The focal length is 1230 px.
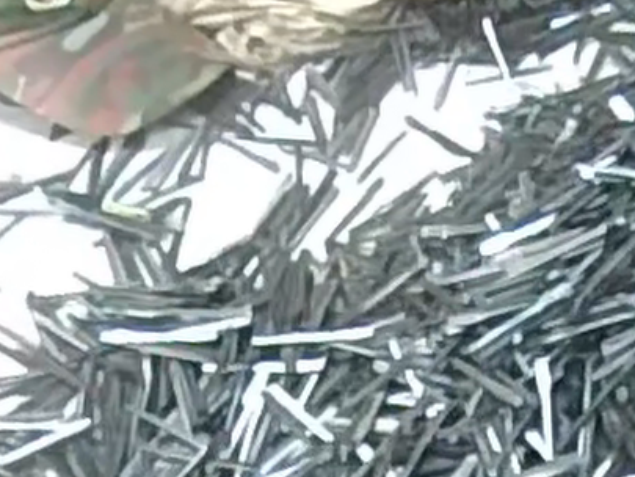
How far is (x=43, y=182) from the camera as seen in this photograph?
2.948 feet

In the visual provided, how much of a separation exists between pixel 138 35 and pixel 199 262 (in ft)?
0.797

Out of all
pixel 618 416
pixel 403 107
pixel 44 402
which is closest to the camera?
pixel 618 416

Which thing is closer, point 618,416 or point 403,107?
point 618,416

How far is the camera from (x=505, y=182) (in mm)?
721

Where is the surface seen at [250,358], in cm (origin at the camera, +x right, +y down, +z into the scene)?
(-3.8, 6.9, 70.2)

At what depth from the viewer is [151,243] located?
0.822 metres

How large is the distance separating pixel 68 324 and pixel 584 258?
324mm

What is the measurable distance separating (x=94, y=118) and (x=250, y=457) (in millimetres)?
346

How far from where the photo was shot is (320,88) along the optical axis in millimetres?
941

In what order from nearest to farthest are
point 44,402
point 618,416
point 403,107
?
point 618,416 < point 44,402 < point 403,107

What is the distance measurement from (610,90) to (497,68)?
0.185m

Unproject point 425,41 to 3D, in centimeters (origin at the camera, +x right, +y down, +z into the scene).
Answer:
(8.4, -15.3, 95.4)

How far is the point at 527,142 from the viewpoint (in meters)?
0.739

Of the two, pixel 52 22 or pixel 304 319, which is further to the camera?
pixel 52 22

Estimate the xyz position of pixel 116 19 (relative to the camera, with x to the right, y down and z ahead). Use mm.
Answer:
(-154, -168, 961)

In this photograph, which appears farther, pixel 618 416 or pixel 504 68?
pixel 504 68

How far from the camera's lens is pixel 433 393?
0.650 metres

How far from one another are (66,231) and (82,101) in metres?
0.113

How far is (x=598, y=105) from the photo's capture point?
738mm

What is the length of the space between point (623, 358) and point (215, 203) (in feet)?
1.110

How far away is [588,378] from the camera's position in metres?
0.617

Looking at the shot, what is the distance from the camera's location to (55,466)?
2.219 feet
